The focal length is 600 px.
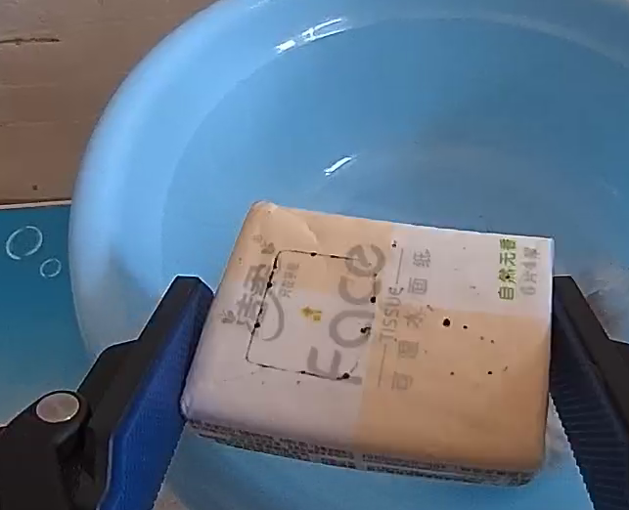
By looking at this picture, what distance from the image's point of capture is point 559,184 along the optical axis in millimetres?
268

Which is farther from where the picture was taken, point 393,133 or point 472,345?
point 393,133

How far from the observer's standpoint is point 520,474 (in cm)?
9.3

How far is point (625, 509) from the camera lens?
6.9 centimetres

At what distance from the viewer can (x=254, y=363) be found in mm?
103

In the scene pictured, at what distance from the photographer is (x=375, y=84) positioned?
26.2 cm

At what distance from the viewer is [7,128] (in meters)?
0.78

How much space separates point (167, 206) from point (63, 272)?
101mm

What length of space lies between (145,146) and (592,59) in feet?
0.64

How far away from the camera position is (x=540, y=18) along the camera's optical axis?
9.58 inches

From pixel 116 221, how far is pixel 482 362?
107 mm

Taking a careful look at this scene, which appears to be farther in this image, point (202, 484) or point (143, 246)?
point (143, 246)

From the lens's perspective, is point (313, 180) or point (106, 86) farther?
point (106, 86)

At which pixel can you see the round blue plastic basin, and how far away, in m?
(474, 95), 0.269 m

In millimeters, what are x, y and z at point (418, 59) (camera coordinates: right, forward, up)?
(47, 259, 88)

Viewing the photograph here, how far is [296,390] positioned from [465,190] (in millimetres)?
201

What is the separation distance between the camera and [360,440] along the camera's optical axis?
0.10m

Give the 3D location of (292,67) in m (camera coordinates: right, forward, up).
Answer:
(-0.010, 0.240, 0.077)
